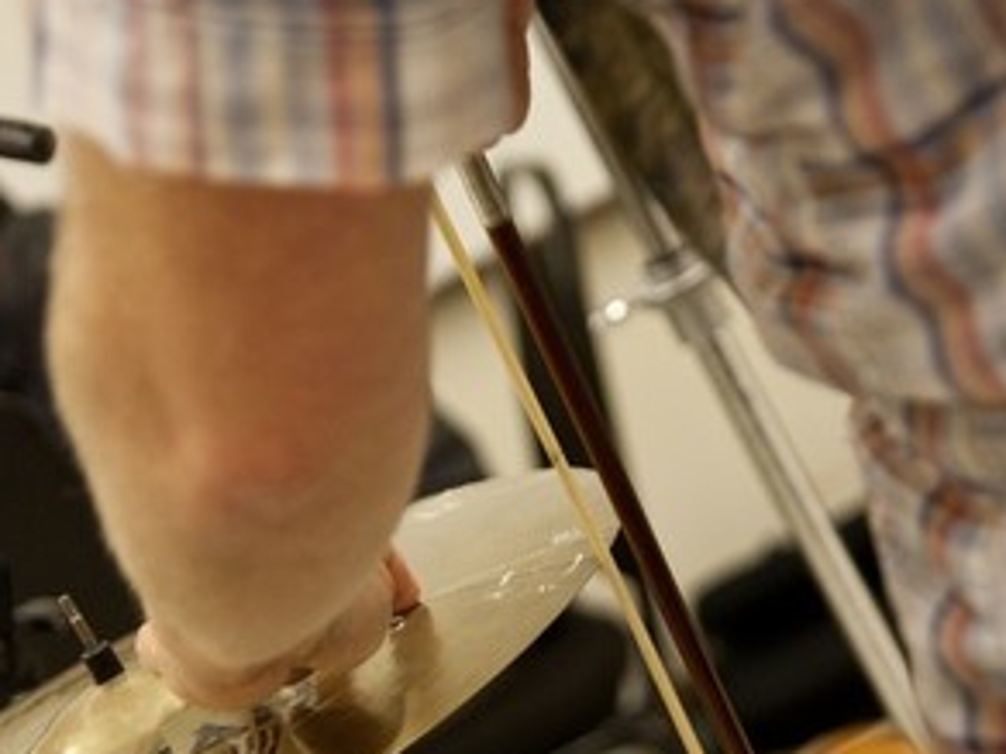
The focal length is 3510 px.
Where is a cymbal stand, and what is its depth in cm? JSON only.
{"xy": [749, 411], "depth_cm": 184.0}
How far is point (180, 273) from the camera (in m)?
1.045
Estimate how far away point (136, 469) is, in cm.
110.5
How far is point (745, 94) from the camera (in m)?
1.064
